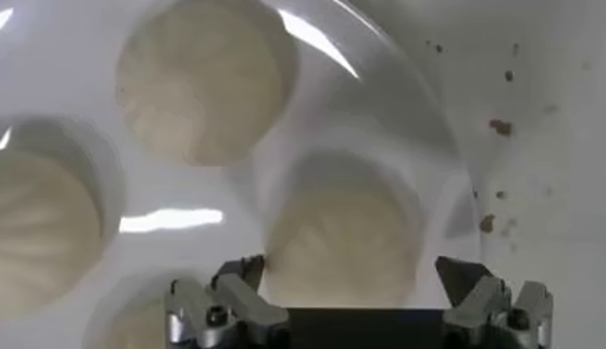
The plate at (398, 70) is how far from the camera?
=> Depth: 23.9 centimetres.
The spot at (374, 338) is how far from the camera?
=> Approximately 15.3 centimetres.
